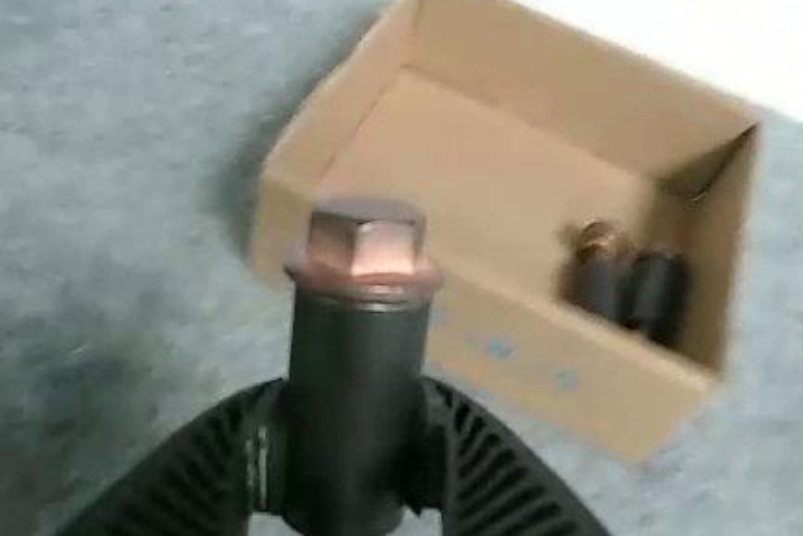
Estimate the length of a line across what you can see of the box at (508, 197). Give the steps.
Actual size ~ 15.3 cm
Endpoints: (306, 101), (730, 302)
Size in pixels = sqrt((730 - 306)**2 + (302 - 101)**2) = 469 px
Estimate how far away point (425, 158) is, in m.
0.346
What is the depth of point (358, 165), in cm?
33.4
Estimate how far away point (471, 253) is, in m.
0.318
